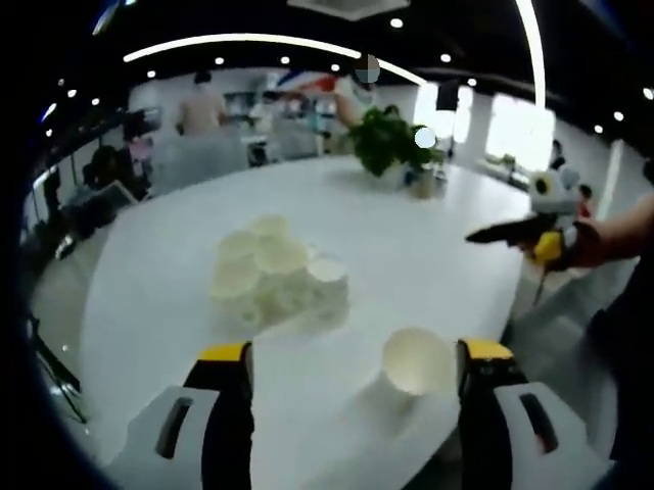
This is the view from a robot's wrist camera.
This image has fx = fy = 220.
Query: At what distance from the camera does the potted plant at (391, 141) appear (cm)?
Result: Roughly 66.3 cm.
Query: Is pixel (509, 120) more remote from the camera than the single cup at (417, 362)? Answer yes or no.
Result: yes
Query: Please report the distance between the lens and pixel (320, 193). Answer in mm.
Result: The camera is 728 mm from pixel (320, 193).
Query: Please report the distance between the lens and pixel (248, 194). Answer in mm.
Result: 695 mm or so.
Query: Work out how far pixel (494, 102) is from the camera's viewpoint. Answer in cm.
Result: Approximately 333.5 cm.
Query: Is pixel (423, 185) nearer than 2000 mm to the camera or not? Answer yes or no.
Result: yes
